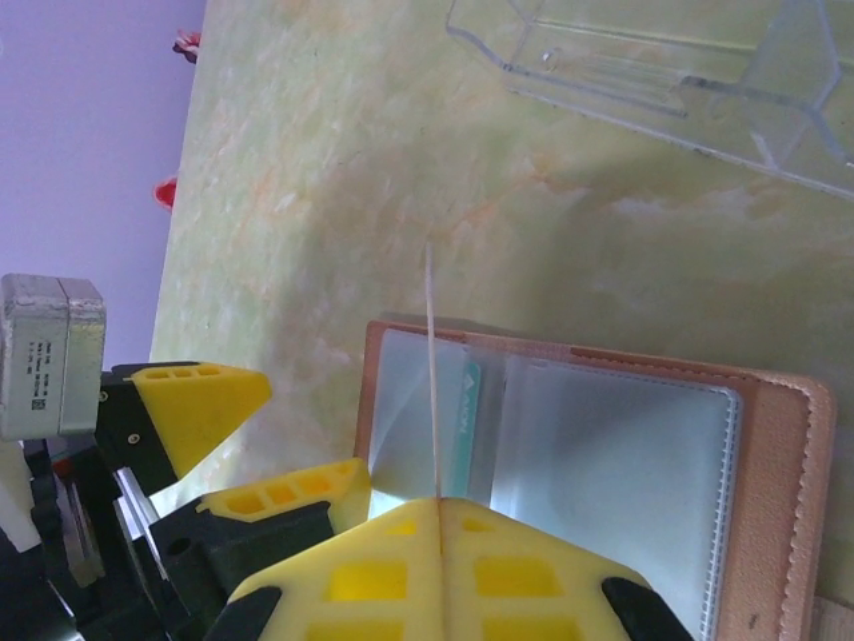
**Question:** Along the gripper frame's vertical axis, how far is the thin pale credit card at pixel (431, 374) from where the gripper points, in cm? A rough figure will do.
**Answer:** Go 2 cm down.

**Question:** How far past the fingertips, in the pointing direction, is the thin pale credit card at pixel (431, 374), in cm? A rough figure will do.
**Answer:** I'd say 9 cm.

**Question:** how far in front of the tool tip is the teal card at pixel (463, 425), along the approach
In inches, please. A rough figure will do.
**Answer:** Roughly 3 in.

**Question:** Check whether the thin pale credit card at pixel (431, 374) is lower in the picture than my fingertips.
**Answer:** Nope.

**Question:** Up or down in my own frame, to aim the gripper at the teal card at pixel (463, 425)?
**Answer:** Go down.

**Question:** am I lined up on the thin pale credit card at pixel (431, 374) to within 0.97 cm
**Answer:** Nope

